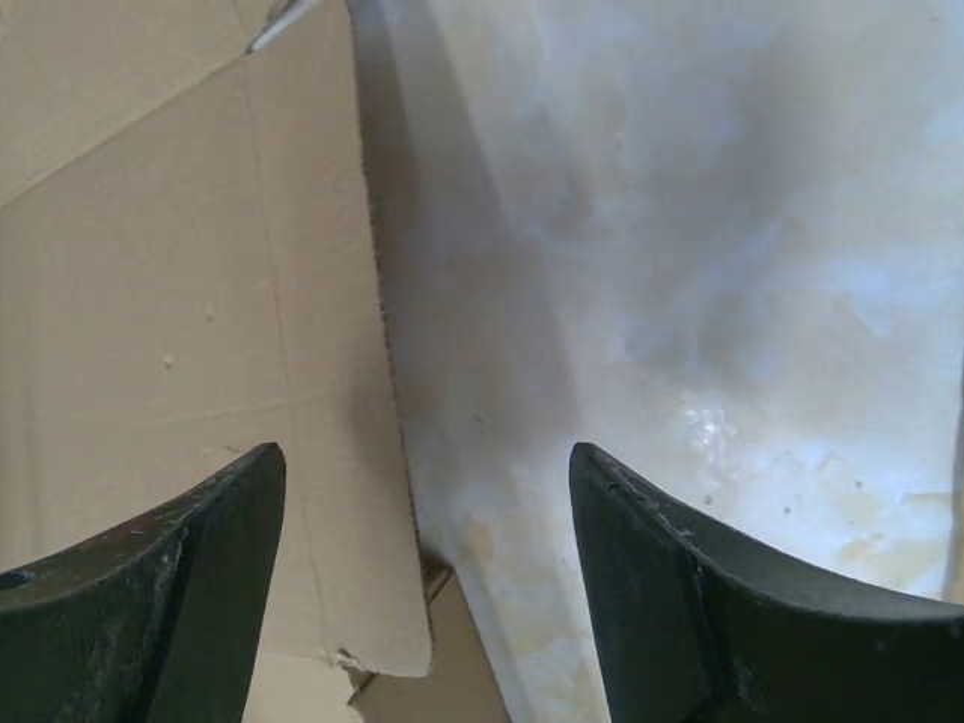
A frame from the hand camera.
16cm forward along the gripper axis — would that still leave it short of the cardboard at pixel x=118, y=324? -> nope
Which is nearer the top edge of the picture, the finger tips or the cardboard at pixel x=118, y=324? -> the cardboard at pixel x=118, y=324
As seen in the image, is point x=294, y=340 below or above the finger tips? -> above
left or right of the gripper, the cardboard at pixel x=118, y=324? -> left
